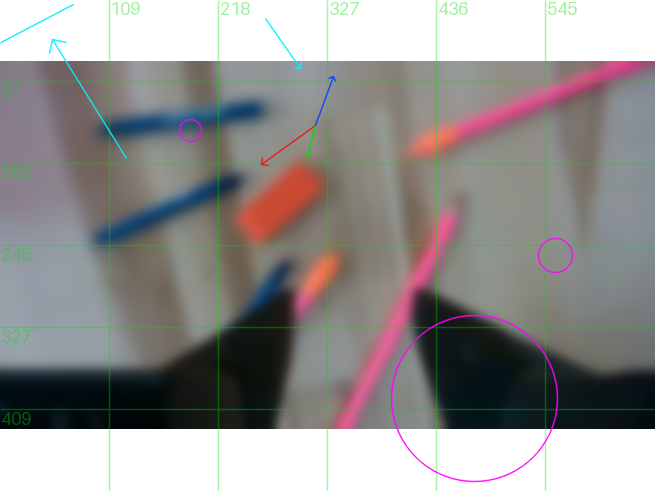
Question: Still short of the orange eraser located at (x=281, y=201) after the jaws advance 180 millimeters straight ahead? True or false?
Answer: false

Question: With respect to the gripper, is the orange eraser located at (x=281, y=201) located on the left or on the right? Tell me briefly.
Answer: Confirmed: left.

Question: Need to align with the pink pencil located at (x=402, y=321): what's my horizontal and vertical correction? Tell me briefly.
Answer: Jog 33 millimeters right and 53 millimeters down.

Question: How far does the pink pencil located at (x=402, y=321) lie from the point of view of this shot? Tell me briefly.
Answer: Estimated at 198 millimeters.

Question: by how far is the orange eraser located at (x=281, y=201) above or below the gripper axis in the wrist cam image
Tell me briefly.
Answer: It's 17 millimeters up.

